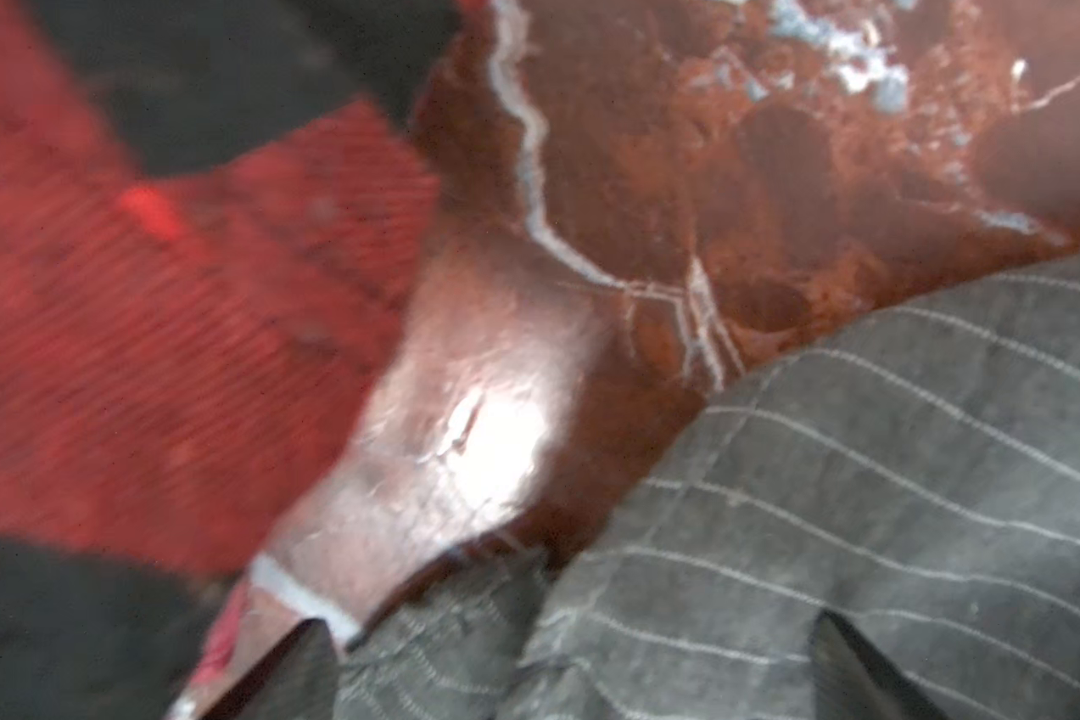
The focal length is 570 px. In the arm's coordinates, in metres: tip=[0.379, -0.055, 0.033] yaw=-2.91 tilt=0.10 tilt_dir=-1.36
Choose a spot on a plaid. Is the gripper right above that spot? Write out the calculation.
Plaid: at (103, 40)
Spot straight below the gripper: (566, 544)
Error right in the picture ≈ -0.032 m
Error up in the picture ≈ 0.085 m
Picture right, in the arm's axes = (cos(yaw), sin(yaw)) = (cos(-2.91), sin(-2.91)) = (-0.973, -0.230)
Picture up, in the arm's axes = (-sin(yaw), cos(yaw)) = (0.230, -0.973)
Move = error right × picture right + error up × picture up = -0.032 × (-0.973, -0.230) + 0.085 × (0.230, -0.973) = (0.051, -0.075) m
Goal = tip + move = (0.379, -0.055) + (0.051, -0.075) = (0.430, -0.130) m
Distance to move = √(0.051² + (-0.075)²) = 0.091 m
Lined up (within 0.02 m)? 0.091 ≥ 0.02, so no
